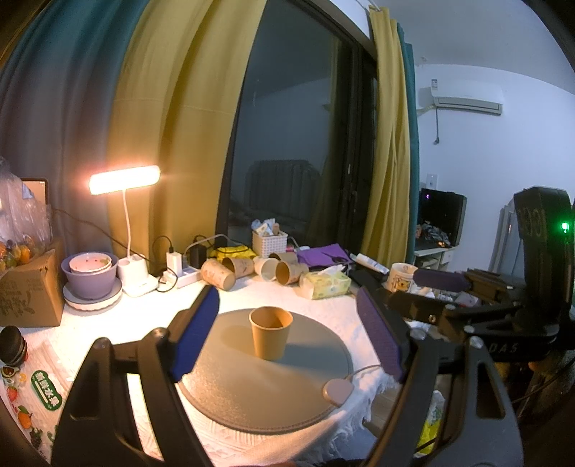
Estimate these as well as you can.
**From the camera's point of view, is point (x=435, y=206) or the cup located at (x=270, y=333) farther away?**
Farther: point (x=435, y=206)

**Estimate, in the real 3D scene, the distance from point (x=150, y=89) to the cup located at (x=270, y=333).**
The distance is about 57.8 centimeters.

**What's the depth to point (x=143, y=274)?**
Around 50.6 centimeters.

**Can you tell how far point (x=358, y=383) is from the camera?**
About 29.5 centimeters.

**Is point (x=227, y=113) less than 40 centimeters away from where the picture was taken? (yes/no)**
no

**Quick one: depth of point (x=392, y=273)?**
Looks like 60.9 centimeters.

